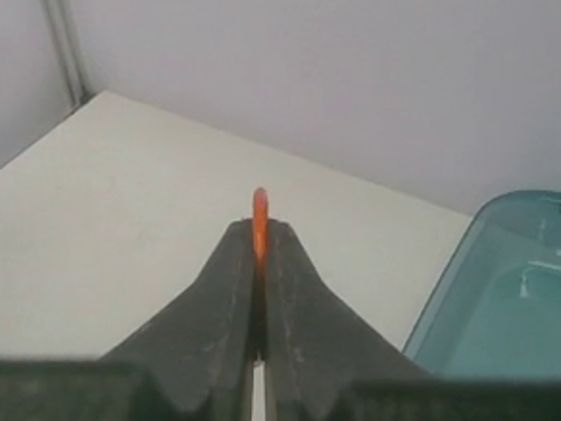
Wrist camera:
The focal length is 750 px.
* **deeper object, point <50, 22> vs point <440, 185>:** Point <50, 22>.
* **point <41, 120> depth from viewpoint:** 118.4cm.
* **point <239, 168> depth value:** 102.2cm.
* **distance from camera to point <506, 237>:** 83.9cm.
